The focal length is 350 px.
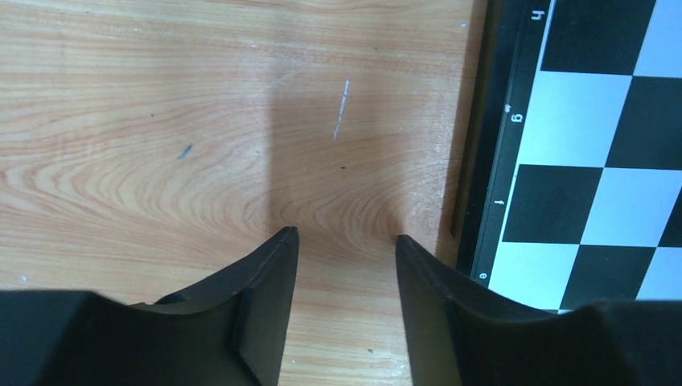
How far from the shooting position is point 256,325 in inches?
2.82

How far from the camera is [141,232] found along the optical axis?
0.150 meters

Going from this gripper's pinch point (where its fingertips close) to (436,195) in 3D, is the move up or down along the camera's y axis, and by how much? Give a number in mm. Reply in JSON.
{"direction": "up", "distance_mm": 19}

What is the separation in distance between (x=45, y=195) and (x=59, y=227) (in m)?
0.015

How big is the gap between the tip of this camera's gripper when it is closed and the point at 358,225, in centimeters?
0.8

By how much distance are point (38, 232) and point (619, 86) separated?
235mm

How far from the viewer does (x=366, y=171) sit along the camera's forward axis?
14.2 centimetres

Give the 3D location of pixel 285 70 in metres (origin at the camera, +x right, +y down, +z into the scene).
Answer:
(-0.023, -0.047, 0.128)

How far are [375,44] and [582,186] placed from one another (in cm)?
9.2

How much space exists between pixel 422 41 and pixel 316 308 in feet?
0.407

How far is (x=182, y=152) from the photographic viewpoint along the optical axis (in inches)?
5.43

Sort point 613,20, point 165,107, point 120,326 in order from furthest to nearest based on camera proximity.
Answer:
point 165,107 > point 613,20 > point 120,326

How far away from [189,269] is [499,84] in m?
0.148

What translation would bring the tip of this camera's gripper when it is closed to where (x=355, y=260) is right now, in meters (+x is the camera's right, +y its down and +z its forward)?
(0.005, 0.011, 0.008)

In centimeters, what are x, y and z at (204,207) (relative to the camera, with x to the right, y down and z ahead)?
(-6.0, 0.5, 14.7)

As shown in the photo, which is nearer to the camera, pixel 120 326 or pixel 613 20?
pixel 120 326

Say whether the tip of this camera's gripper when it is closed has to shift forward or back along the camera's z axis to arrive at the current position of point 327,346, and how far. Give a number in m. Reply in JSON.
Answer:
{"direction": "forward", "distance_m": 0.025}

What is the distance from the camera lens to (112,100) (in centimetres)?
13.0

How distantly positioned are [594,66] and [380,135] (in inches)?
2.95

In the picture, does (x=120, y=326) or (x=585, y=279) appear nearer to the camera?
(x=120, y=326)

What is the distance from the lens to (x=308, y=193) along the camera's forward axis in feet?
0.476

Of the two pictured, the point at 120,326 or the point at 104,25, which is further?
the point at 104,25

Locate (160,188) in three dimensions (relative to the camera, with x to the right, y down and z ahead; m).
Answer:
(-0.077, -0.003, 0.143)

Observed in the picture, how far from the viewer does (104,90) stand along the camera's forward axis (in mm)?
129

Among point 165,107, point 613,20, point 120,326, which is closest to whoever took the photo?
point 120,326

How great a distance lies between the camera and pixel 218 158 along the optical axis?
0.457 feet

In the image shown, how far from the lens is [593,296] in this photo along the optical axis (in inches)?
5.72
